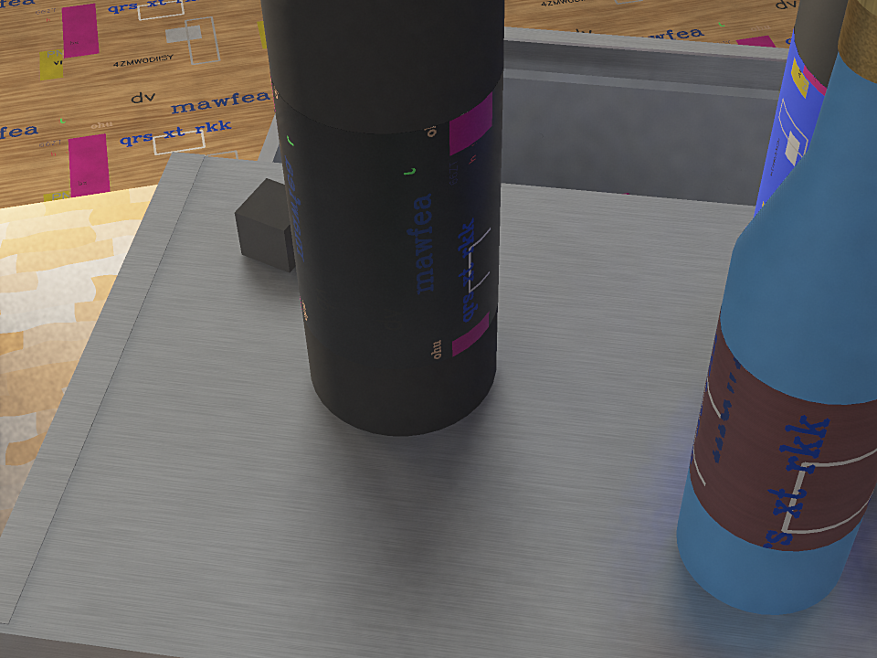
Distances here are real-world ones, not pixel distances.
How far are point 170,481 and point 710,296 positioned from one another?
9.30 inches

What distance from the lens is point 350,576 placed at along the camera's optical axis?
0.478 m

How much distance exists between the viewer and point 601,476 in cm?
50.5

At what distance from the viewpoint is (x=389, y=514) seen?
495mm

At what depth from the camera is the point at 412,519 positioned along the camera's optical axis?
19.44 inches

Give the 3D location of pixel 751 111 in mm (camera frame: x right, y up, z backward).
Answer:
(170, 118, -726)

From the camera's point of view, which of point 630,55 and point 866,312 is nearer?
point 866,312

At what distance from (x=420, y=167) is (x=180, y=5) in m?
2.170

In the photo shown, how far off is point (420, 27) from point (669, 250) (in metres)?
0.235

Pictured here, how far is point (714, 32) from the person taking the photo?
2385 mm

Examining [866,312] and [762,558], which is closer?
[866,312]

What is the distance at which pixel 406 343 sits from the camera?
0.480 m

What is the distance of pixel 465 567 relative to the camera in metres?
0.479

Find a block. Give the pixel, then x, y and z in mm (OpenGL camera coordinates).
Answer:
[267, 227], at (-73, 43, -567)

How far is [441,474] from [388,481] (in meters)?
0.020

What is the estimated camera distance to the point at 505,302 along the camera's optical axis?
0.567 metres

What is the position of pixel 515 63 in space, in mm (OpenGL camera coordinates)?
(42, 146, -737)
